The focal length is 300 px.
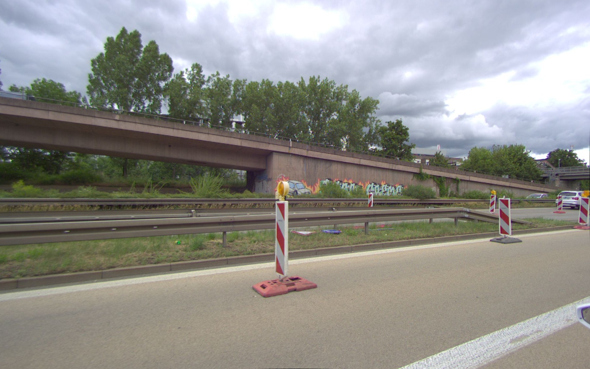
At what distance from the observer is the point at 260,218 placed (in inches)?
266

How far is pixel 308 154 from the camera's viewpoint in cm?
3324

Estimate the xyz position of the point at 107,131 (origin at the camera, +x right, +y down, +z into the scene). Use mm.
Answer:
(-16884, -4682, 26855)

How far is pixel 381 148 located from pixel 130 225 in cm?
4989

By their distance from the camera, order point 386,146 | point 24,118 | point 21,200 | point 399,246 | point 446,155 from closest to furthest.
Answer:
point 399,246 → point 21,200 → point 24,118 → point 386,146 → point 446,155

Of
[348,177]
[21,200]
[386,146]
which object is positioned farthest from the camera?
[386,146]

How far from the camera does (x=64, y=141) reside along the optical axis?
2574 centimetres

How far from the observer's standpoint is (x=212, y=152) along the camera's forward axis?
101 ft

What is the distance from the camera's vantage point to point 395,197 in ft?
74.0

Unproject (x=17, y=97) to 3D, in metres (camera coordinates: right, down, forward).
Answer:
(-20.91, -6.40, 22.61)

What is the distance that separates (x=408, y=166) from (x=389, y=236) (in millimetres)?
33681

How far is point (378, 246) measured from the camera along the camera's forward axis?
7.50 m

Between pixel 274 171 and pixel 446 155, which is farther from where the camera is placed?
pixel 446 155

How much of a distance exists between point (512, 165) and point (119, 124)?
246ft

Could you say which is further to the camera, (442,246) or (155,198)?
(155,198)

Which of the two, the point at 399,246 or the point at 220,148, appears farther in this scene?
the point at 220,148

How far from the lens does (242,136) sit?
2954cm

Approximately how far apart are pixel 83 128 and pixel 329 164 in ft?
78.1

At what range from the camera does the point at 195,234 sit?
6.83 m

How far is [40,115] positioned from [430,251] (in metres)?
28.7

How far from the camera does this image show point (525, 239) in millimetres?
8961

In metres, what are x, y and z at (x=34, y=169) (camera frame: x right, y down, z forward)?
(-33.32, -2.09, 38.31)

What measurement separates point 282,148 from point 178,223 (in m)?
26.0
